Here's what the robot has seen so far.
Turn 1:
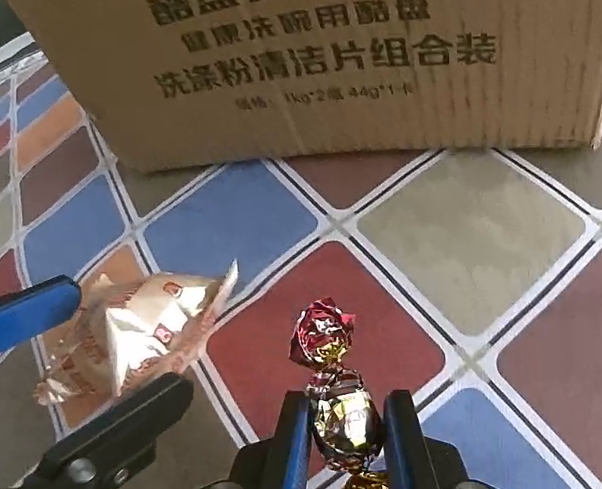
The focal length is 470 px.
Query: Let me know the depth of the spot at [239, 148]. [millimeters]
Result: About 211mm from the camera.
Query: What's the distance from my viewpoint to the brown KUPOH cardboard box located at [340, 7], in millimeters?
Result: Its depth is about 140mm.
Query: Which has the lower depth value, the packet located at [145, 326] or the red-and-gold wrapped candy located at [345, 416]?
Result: I'd say the red-and-gold wrapped candy.
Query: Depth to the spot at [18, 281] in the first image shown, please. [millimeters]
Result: Its depth is about 239mm.
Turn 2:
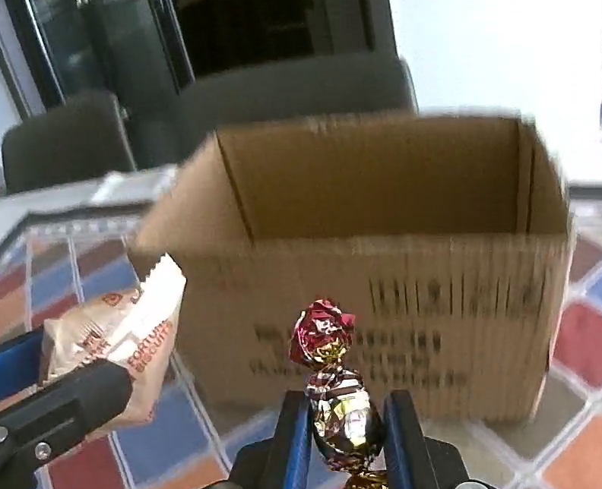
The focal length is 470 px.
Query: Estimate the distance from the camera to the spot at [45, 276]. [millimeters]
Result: I'd say 556mm.
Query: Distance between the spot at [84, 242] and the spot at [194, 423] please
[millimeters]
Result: Looks like 370mm.
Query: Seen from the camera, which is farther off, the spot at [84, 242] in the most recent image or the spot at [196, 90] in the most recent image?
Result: I think the spot at [196, 90] in the most recent image.
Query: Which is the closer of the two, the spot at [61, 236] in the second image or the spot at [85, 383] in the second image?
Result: That's the spot at [85, 383] in the second image.
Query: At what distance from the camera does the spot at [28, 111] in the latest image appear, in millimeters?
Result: Somewhere near 1708mm.
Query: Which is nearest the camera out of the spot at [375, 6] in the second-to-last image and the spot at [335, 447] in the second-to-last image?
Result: Should be the spot at [335, 447] in the second-to-last image.
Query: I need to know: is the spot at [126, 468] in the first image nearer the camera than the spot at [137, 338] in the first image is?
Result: yes
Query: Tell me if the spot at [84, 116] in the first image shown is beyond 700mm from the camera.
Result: no
